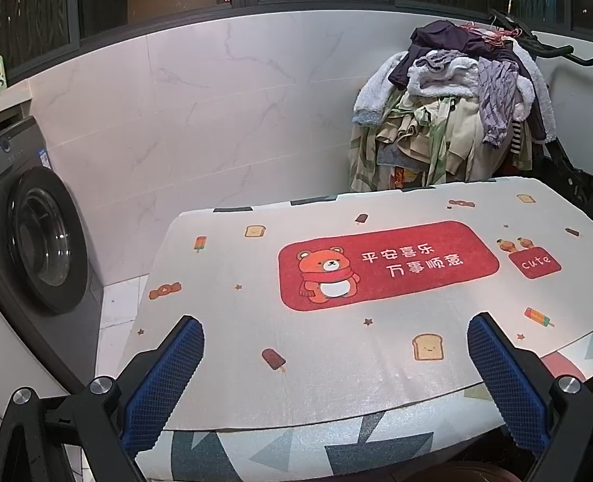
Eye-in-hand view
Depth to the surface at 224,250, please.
About 62.3 cm.
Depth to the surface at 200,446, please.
About 31.4 cm.
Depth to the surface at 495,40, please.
About 85.7 cm.
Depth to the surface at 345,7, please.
About 111.1 cm.
